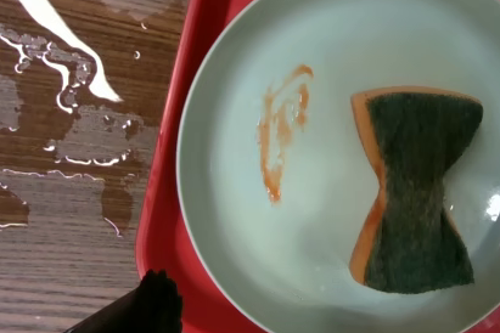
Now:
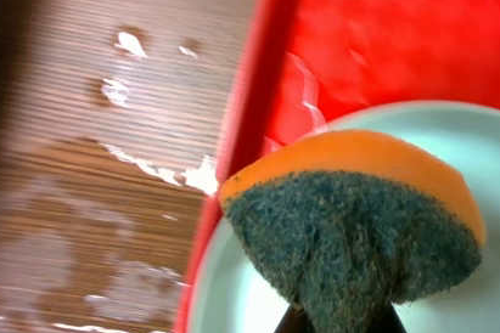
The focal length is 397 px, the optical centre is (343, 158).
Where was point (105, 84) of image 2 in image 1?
out of view
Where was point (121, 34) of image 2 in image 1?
out of view
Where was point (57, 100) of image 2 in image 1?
out of view
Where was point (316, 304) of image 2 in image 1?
on the gripper
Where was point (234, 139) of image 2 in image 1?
out of view
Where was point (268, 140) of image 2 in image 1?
out of view
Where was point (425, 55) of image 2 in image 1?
out of view
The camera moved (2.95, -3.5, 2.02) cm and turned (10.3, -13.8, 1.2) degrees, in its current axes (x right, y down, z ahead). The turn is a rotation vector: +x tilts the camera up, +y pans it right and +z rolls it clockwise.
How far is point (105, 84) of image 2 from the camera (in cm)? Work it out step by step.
Same point in image 1: out of view, so can't triangulate
Depth by eye: about 18.3 cm
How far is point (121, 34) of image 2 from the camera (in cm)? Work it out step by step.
Same point in image 1: out of view, so can't triangulate
Depth by eye: about 18.5 cm
